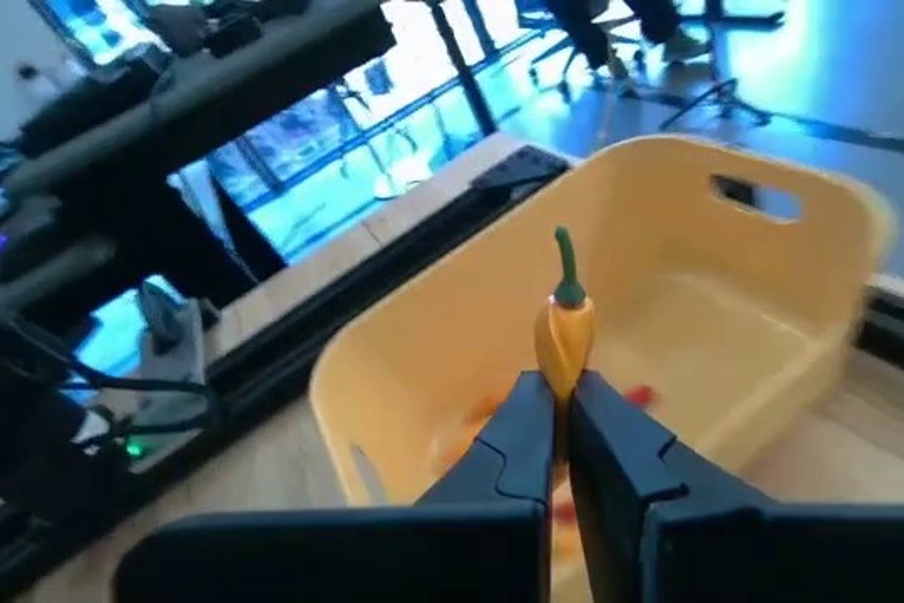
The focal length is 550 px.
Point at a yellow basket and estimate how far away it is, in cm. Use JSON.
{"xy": [725, 285], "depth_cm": 27.4}
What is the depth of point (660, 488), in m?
0.062
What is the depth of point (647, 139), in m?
0.263
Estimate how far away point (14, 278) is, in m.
0.530
